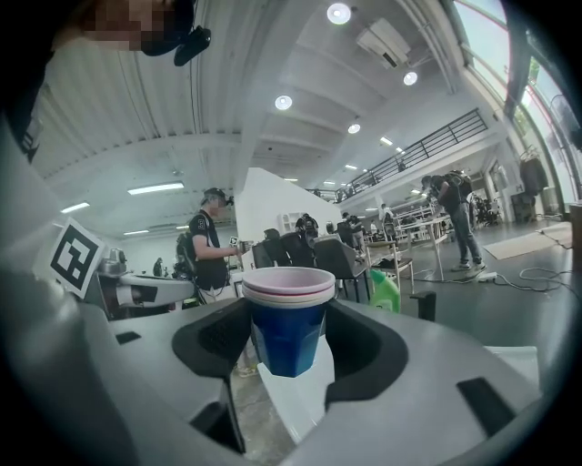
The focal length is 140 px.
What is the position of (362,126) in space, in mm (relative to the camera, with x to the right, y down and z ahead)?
(3151, -4530, 4827)

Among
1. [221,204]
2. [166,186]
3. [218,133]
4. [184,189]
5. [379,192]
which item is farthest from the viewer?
[379,192]

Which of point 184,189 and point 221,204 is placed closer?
point 221,204

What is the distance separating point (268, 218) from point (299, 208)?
4.010 feet

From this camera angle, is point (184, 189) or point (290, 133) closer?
point (184, 189)

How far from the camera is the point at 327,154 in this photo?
22.659ft

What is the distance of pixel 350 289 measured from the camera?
1.831 m

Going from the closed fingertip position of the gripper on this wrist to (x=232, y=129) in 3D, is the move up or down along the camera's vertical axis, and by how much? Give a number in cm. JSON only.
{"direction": "up", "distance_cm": 152.2}

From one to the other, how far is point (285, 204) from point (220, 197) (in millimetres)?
3263

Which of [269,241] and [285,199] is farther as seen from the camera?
[285,199]

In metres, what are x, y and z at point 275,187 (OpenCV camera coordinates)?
(-0.503, -1.391, 4.385)

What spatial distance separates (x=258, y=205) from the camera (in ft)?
12.592

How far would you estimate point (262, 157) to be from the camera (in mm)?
6508

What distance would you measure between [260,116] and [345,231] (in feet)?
10.122

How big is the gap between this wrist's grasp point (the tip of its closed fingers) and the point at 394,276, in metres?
2.409

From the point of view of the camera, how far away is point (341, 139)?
19.625ft

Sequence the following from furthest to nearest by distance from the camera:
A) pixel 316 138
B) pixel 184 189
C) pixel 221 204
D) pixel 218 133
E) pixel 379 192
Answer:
pixel 316 138
pixel 379 192
pixel 184 189
pixel 218 133
pixel 221 204

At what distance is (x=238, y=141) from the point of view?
5.740 feet

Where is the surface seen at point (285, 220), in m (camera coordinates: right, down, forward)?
(-0.160, -0.258, 4.139)

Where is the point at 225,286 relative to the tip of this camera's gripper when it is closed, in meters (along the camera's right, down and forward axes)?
(-0.522, 0.410, 0.895)

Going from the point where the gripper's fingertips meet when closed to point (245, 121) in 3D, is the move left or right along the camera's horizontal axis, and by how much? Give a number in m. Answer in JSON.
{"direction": "left", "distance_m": 0.560}

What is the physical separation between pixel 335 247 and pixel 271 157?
6.987 meters

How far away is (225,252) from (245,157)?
1.714 m

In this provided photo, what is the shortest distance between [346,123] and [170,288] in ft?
24.598

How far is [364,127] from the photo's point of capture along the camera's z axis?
189.12 inches

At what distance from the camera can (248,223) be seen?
11.252 feet

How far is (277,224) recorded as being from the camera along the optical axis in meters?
3.971
